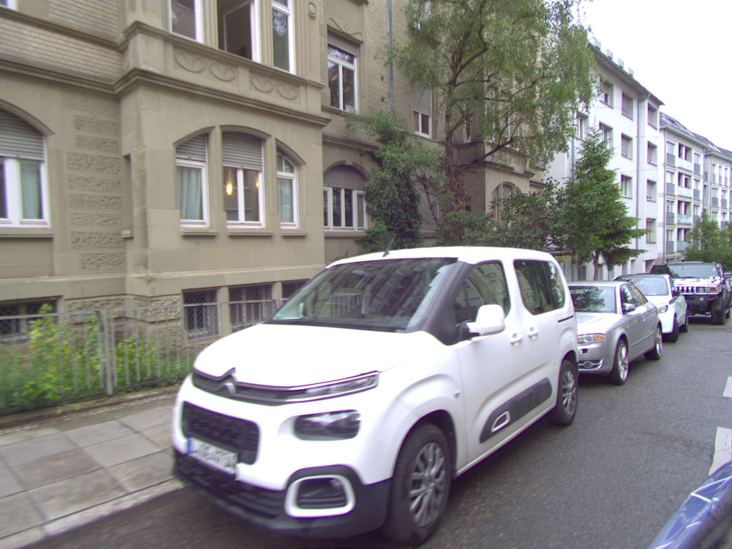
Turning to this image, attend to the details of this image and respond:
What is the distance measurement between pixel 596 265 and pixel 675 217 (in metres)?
24.8

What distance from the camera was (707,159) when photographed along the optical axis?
54.7 metres

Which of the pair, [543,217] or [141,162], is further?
[543,217]

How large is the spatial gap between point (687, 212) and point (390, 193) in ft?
165

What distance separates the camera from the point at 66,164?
7430 millimetres

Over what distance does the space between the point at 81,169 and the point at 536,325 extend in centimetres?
768

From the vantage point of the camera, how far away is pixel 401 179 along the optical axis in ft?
47.9

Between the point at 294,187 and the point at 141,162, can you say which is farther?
the point at 294,187

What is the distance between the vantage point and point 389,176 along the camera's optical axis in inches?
457

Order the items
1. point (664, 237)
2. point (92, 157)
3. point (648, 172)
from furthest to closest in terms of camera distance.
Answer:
point (664, 237) → point (648, 172) → point (92, 157)

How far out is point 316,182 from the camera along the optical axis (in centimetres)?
1049

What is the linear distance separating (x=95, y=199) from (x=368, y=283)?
19.1ft

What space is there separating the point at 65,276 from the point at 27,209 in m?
1.25

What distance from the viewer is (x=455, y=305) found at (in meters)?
3.16

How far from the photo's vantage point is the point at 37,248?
7251 millimetres

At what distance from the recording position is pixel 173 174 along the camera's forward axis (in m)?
7.88

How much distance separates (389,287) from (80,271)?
231 inches

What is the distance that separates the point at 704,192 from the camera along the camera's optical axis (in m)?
54.3

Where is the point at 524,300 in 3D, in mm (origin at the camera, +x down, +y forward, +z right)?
(212, 3984, 1357)

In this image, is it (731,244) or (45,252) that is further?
(731,244)

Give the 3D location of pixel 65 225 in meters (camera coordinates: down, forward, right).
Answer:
(-0.81, 7.45, -5.12)

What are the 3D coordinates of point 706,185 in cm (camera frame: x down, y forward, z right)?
(-985, 5460, 3912)

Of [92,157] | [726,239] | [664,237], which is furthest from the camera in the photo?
[664,237]
